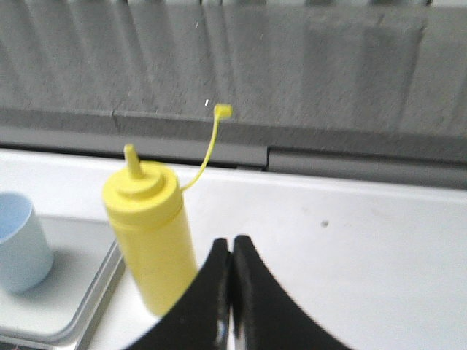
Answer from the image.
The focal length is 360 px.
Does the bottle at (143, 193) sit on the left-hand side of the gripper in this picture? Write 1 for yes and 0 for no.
1

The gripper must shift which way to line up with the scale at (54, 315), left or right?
Left

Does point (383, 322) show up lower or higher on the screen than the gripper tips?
Lower

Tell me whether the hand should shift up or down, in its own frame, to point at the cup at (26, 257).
Down

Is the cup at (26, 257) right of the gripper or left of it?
Left

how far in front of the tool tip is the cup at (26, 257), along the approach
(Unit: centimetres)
Approximately 17.8 cm

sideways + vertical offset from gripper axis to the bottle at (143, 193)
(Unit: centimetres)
6.9 cm to the left, 4.1 cm down

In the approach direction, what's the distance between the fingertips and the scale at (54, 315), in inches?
Approximately 6.6 in

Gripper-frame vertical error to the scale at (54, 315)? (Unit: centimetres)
17.7 cm down

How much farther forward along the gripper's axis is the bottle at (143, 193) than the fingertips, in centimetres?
Approximately 14.4 cm

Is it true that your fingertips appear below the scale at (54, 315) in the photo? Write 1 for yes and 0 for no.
0

